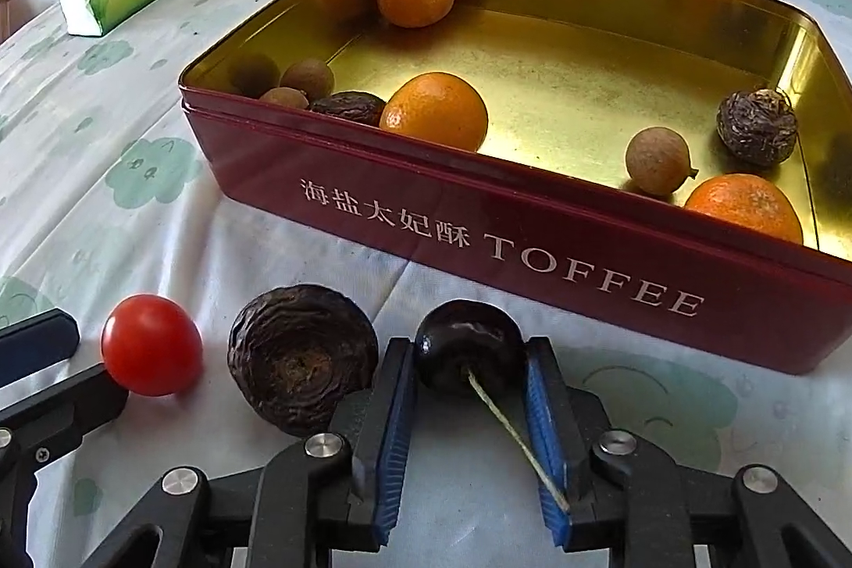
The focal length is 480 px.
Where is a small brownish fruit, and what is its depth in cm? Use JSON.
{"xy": [658, 161], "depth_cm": 15.2}
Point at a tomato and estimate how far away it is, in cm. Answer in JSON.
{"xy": [151, 341], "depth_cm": 10.9}
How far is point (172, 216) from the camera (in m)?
0.166
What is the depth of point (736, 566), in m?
0.056
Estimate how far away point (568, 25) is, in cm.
24.9
